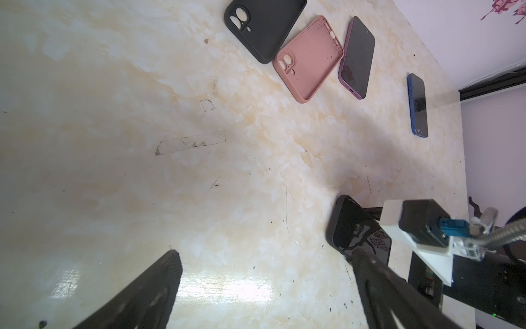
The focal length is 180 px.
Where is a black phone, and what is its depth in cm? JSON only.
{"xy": [353, 230], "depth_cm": 27.6}
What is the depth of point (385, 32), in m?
0.43
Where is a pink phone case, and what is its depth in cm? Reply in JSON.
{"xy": [315, 50], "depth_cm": 29.5}
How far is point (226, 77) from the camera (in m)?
0.21
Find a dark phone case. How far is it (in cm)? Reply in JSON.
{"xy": [272, 15], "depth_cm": 25.5}
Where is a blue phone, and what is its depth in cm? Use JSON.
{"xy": [415, 82], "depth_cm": 46.0}
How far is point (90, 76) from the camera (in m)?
0.15
